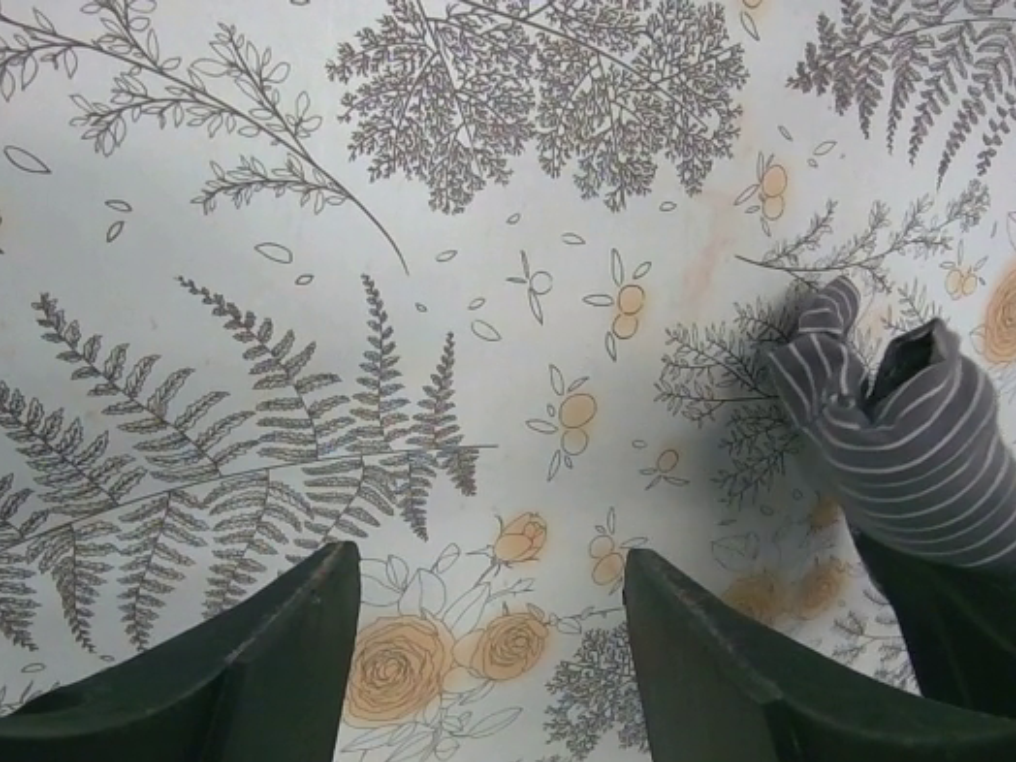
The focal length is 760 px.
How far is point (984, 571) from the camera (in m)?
0.225
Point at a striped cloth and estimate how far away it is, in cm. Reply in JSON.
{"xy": [914, 460], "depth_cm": 20.8}
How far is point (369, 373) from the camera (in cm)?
19.9
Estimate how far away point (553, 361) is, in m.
0.223
